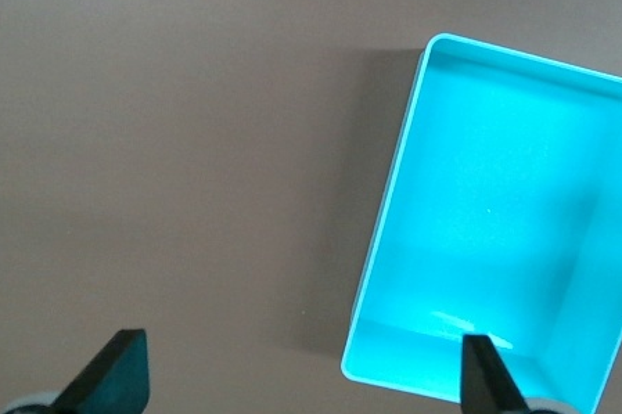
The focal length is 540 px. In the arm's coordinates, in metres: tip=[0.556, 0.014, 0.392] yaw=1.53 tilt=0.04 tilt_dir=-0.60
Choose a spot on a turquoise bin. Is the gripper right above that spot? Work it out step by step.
Turquoise bin: pixel (536, 172)
Going straight down, the gripper lands at: (337, 151)
Offset right in the picture ≈ 0.207 m
Offset up in the picture ≈ -0.024 m
Picture right, in the arm's axes = (cos(yaw), sin(yaw)) = (cos(1.53), sin(1.53)) = (0.041, 0.999)
Picture up, in the arm's axes = (-sin(yaw), cos(yaw)) = (-0.999, 0.041)
Move = offset right * picture right + offset up * picture up = 0.207 * (0.041, 0.999) + (-0.024) * (-0.999, 0.041) = (0.032, 0.206) m
Target = tip + move = (0.556, 0.014) + (0.032, 0.206) = (0.588, 0.220) m
Length of the move = sqrt(0.032^2 + 0.206^2) = 0.208 m
Lined up (within 0.02 m)? 0.208 >= 0.02, so no
